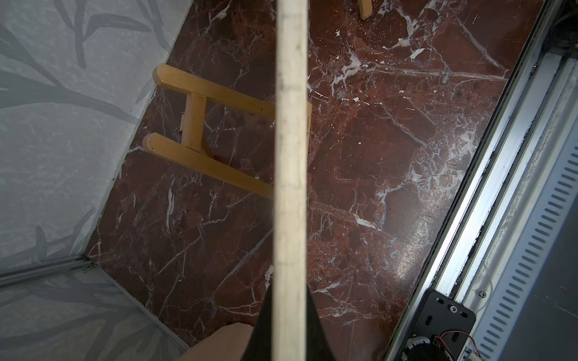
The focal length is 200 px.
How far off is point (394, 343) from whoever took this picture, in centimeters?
34.2 centimeters
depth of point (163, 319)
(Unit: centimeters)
45.5 centimeters
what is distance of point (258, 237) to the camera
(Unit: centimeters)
42.0 centimeters
